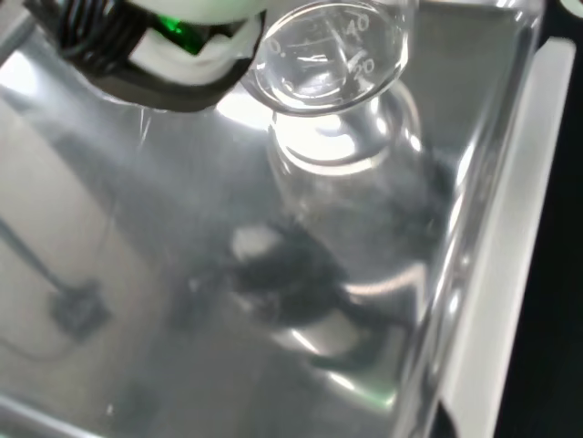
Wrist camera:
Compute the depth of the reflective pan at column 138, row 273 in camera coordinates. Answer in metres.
About 0.145 metres
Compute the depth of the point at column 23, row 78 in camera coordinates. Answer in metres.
About 0.194 metres
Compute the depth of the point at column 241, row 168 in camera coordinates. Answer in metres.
About 0.156 metres
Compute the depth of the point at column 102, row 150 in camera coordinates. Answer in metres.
About 0.170 metres
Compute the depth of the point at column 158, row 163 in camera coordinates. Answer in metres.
About 0.163 metres
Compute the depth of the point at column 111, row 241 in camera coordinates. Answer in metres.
About 0.152 metres
